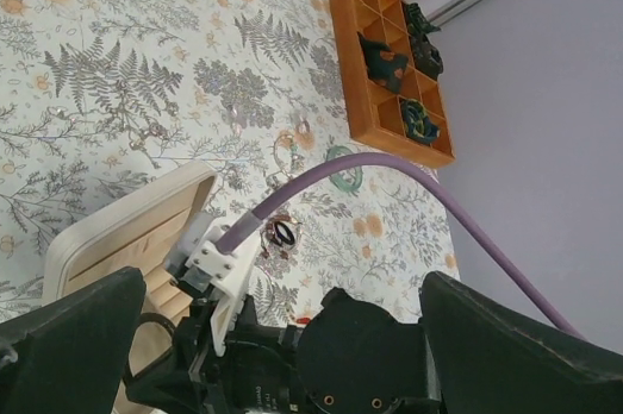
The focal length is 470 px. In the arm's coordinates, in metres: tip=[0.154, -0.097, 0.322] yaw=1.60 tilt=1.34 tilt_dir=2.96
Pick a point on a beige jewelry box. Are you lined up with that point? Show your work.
Beige jewelry box: pixel (132, 242)
Spot straight below the gripper: (21, 354)
Error right in the image ≈ 0.055 m
Error up in the image ≈ 0.091 m
Image right, in the arm's axes = (cos(yaw), sin(yaw)) = (cos(1.60), sin(1.60)) = (-0.029, 1.000)
Image up, in the arm's axes = (-sin(yaw), cos(yaw)) = (-1.000, -0.029)
Move = error right * image right + error up * image up = 0.055 * (-0.029, 1.000) + 0.091 * (-1.000, -0.029) = (-0.093, 0.052) m
Goal = tip + move = (0.154, -0.097) + (-0.093, 0.052) = (0.061, -0.045) m
Length of the move = sqrt((-0.093)^2 + 0.052^2) = 0.107 m
Lined up (within 0.02 m)? 0.107 >= 0.02, so no
